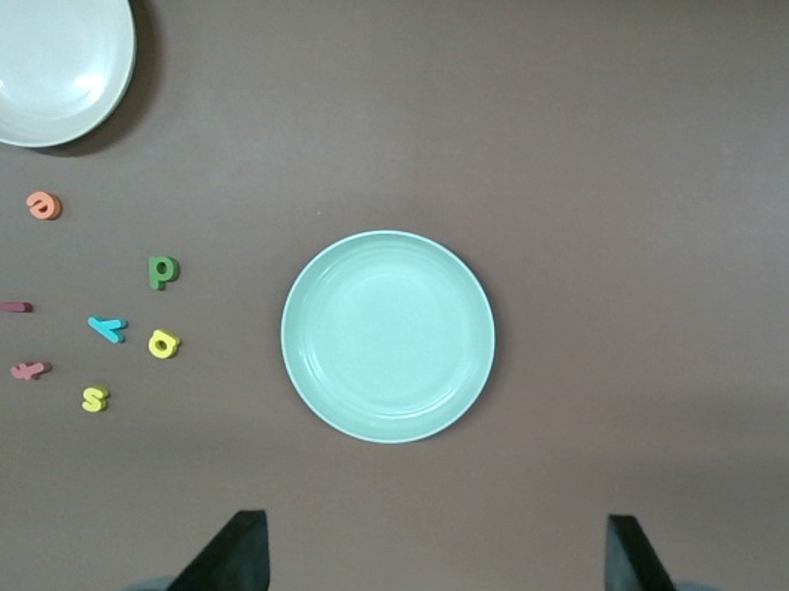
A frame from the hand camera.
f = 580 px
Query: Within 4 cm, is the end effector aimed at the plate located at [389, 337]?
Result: No
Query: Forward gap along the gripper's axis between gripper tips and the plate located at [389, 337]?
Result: About 0.392 m
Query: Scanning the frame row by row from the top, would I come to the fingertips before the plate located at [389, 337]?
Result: No
